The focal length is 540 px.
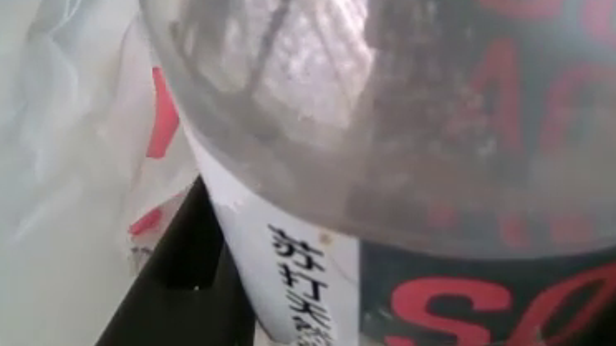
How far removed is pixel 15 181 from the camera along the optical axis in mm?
147

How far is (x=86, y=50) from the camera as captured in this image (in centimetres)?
13.7

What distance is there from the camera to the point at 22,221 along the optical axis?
0.153 m

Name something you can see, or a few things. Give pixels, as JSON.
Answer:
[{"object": "bottle", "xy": [484, 101]}]

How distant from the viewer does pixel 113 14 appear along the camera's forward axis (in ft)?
0.442

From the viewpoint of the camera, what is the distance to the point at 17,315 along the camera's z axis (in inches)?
6.33
